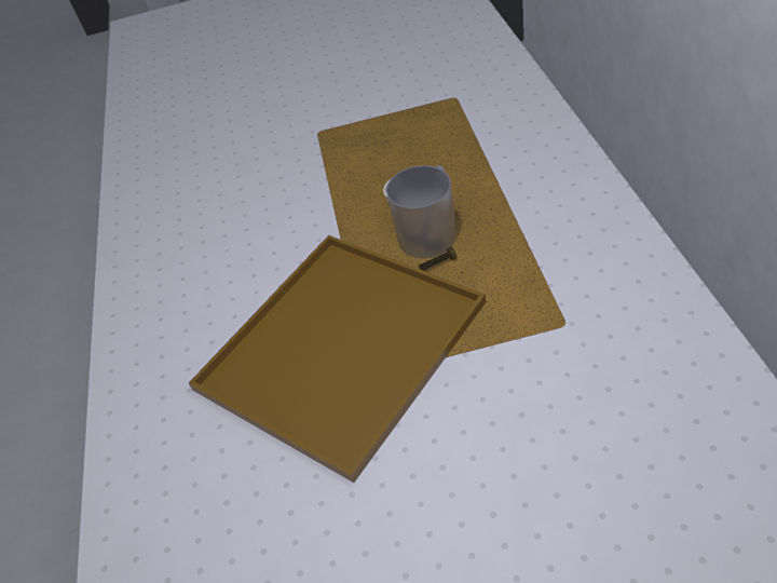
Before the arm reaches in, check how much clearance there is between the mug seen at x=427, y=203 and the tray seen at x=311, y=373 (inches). 1.1
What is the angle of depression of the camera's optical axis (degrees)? 47
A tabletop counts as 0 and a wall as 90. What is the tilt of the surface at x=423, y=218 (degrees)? 89
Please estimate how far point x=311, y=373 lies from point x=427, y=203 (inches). 12.5
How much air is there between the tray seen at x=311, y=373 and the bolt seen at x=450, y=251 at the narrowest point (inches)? 0.2
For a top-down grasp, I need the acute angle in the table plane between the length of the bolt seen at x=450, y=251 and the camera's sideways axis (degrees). 25
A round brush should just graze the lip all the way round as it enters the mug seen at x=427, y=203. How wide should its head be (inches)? 3.4
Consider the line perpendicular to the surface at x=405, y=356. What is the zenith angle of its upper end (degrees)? 0
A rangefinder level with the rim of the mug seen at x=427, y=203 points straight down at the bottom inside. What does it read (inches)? 3.6
